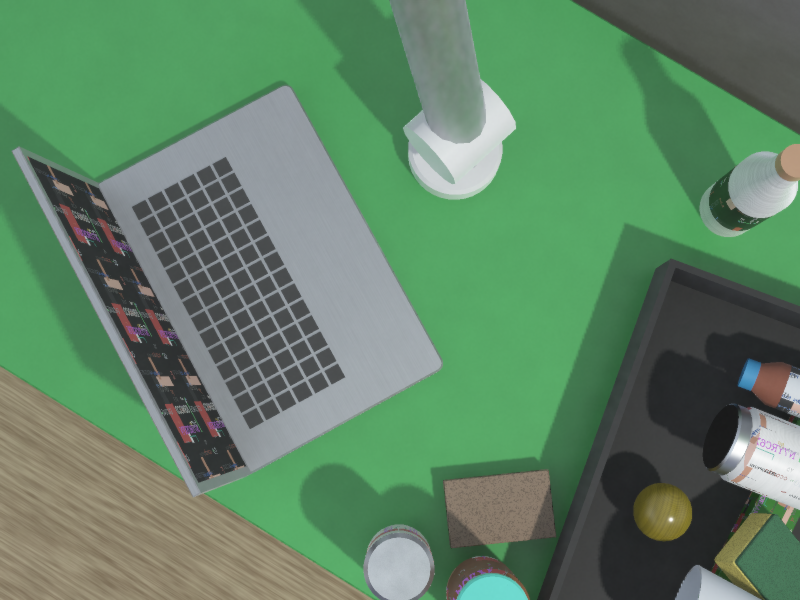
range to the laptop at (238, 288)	1.29 m.
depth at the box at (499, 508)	1.26 m.
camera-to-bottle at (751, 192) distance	1.16 m.
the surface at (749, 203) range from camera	1.17 m.
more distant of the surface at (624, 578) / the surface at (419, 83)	The surface at (624, 578).
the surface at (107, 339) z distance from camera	1.30 m.
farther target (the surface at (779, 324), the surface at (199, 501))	The surface at (199, 501).
